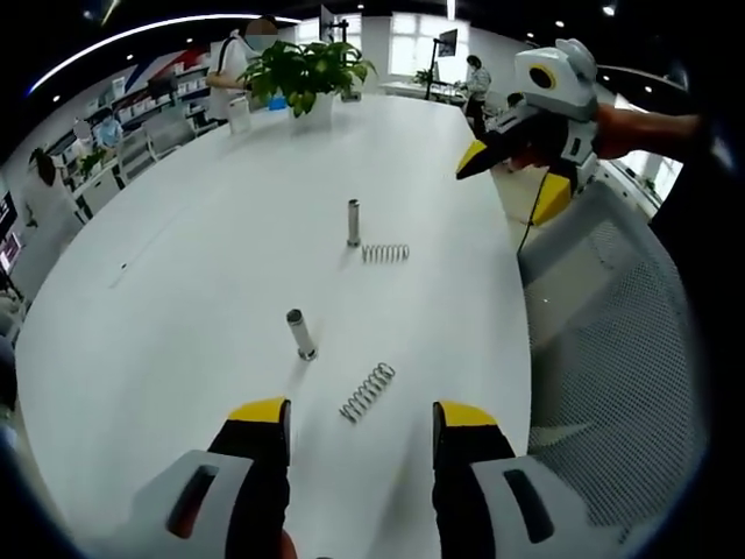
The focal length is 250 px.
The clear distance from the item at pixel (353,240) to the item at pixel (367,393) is 14 centimeters.
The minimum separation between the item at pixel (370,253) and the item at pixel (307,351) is 12 centimeters.
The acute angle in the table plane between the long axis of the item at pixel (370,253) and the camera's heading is 84 deg.
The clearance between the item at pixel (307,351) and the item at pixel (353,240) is 13 centimeters.
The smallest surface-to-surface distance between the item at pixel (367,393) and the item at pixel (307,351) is 5 centimeters.
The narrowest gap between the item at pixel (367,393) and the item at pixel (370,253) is 12 centimeters.
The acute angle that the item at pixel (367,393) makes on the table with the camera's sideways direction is 52 deg.
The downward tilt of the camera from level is 49 deg.
